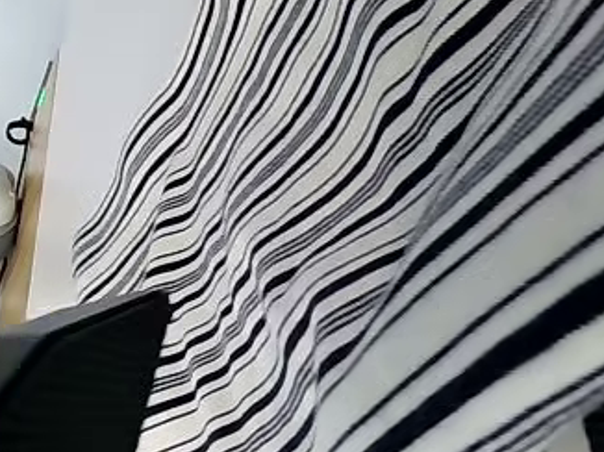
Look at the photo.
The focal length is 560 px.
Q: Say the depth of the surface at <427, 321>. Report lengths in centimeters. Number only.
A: 10.9
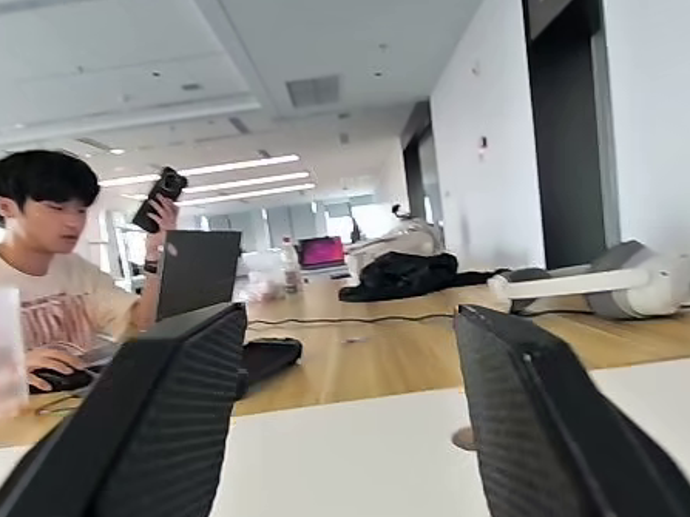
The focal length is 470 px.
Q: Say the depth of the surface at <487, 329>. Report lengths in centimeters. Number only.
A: 7.9
